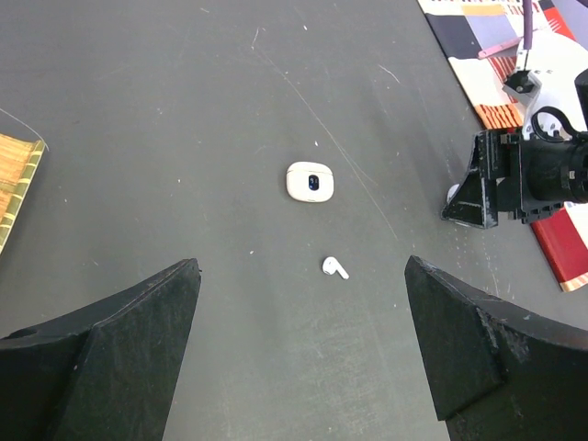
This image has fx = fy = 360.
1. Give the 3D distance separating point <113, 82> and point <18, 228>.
182 millimetres.
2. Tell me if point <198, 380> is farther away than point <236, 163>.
No.
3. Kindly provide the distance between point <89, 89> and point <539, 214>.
494 millimetres.
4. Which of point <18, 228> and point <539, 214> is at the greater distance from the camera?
Point <539, 214>.
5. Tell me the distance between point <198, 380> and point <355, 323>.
164 millimetres.
